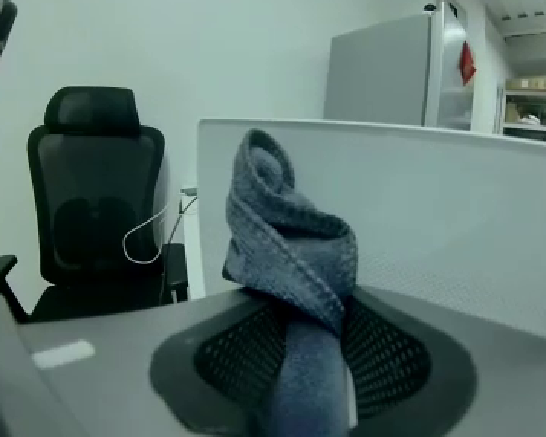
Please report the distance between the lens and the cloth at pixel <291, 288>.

8.7 centimeters

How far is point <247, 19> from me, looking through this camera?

79.3 centimeters

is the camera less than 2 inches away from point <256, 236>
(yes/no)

no

